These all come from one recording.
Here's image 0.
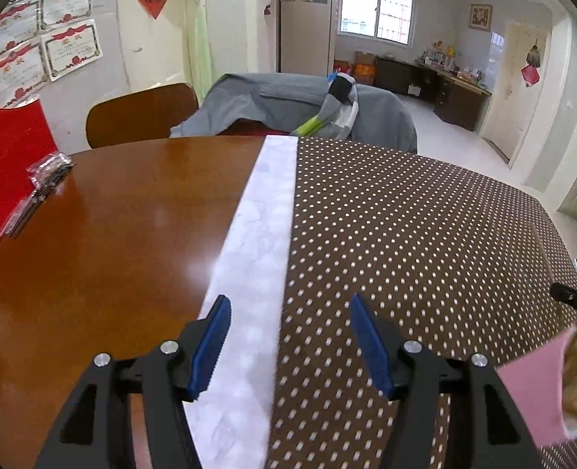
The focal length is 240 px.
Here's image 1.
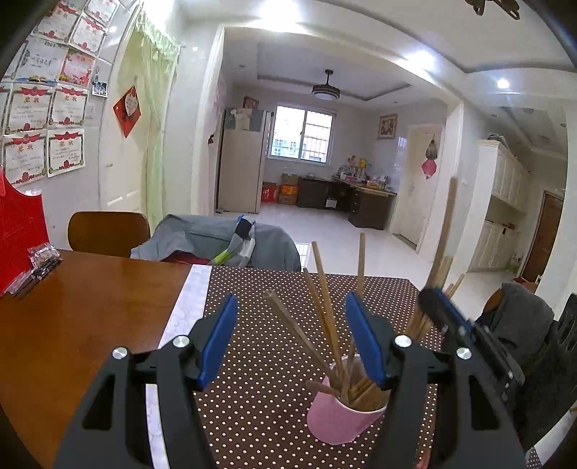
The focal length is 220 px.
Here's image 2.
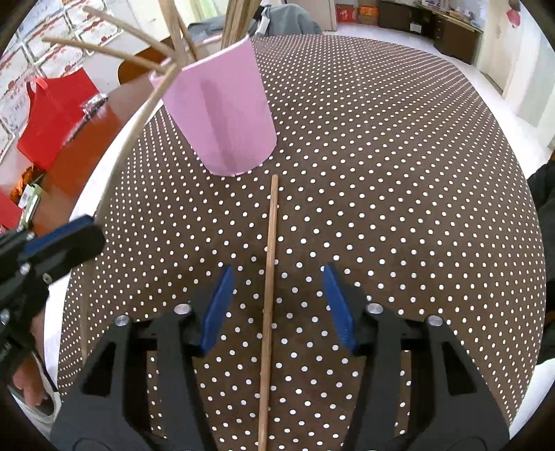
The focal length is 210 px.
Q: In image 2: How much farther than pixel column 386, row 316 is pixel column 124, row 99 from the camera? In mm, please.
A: ~356 mm.
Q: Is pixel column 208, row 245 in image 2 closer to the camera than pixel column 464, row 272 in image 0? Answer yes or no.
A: Yes.
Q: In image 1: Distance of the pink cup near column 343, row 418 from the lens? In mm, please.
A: ~157 mm.
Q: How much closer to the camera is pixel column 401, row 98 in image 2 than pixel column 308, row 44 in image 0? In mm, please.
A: 2187 mm.
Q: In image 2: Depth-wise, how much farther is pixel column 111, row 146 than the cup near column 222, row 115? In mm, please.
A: ~147 mm.
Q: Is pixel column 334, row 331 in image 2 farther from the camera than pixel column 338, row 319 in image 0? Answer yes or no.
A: No.
